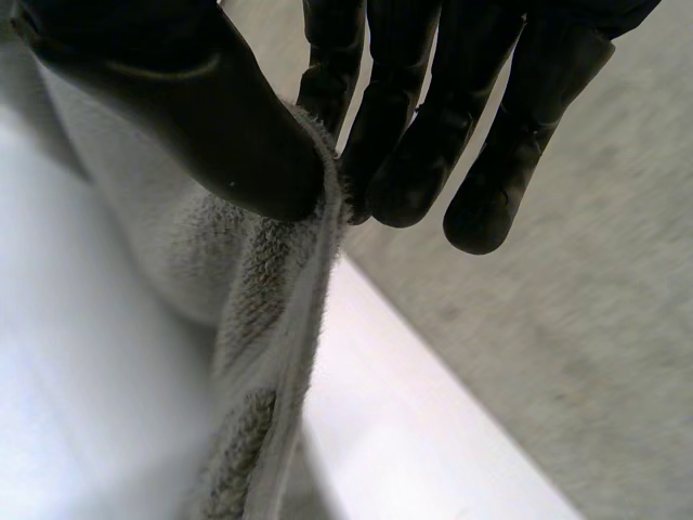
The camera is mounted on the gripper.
Which is closer to where the photo was taken from, the point at (273, 73) or the point at (630, 369)? Use a full sentence.
Comparing how far the point at (273, 73) and the point at (630, 369) are from the camera, the nearer is the point at (630, 369).

i need the depth for the point at (627, 48)
Answer in millimeters. Roughly is fine. Tell me briefly.
The point at (627, 48) sits 554 millimetres from the camera.

Depth check: is the point at (449, 505) in front of the point at (561, 453) from the camera's point of view? Write 1 for yes and 0 for no.
1

Depth of the point at (406, 387) from the viewer in millimeters? Roughly is fine. Tell me briefly.
The scene depth at the point at (406, 387) is 615 millimetres.

